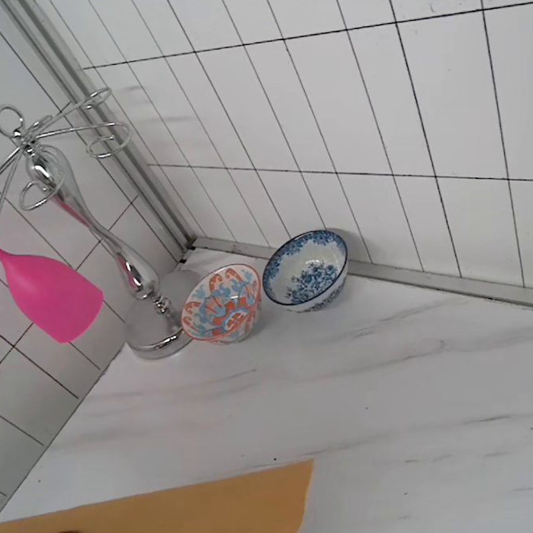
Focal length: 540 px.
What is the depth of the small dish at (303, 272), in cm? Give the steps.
Physical span ≈ 11.2 cm
Opposite edges: (263, 270), (347, 270)
Apparent span = 347 - 263 = 84 px
Depth = focal length · physical span / apparent span = 540 · 11.2 / 84 = 72.0 cm
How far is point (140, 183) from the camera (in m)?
0.870
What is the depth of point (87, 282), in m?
0.693
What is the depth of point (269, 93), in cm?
60.7
